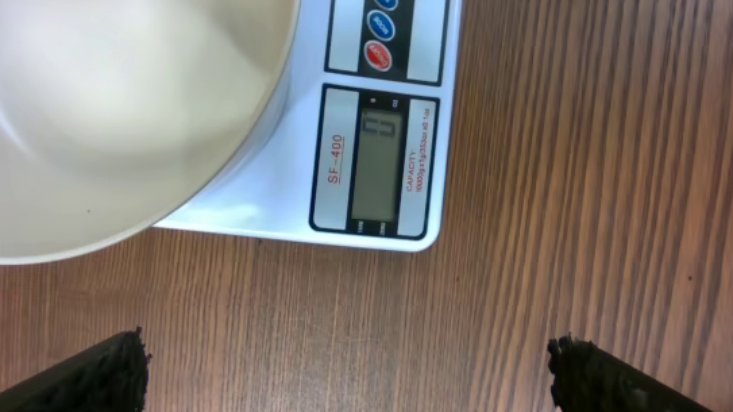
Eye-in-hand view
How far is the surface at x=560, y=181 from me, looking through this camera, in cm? around 22.4 centimetres
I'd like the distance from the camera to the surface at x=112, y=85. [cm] around 18.3 centimetres
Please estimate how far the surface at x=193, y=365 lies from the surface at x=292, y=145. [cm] around 12.6 centimetres
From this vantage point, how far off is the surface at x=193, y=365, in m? around 0.226 metres
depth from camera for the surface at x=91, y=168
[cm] around 17.8 centimetres
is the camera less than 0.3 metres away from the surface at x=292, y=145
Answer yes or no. yes
